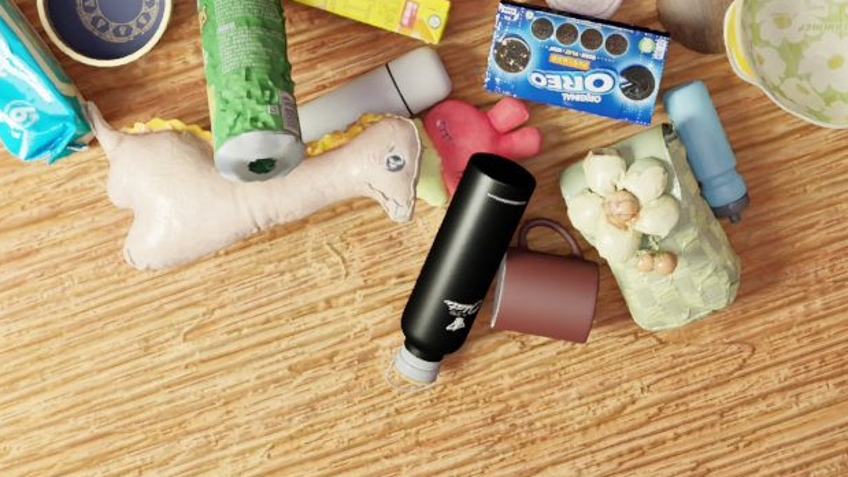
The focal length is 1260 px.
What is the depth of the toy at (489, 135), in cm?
110.5
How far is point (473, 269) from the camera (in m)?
1.06
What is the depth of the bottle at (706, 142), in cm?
111.0
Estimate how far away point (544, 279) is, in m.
1.07
